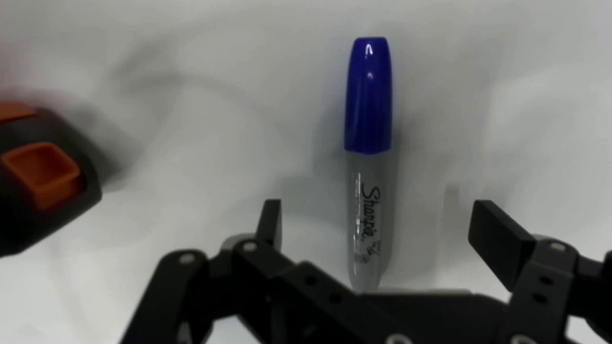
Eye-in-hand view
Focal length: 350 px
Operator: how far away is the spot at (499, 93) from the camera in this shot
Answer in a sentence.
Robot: The z-distance from the camera to the spot at (499, 93) is 16.2 centimetres.
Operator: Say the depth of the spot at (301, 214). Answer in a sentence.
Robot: From the viewpoint of this photo, the spot at (301, 214) is 18.5 centimetres away.
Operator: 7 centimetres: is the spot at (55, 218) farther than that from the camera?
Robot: Yes.
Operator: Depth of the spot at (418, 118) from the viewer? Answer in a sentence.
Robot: The spot at (418, 118) has a depth from the camera of 16.6 centimetres.
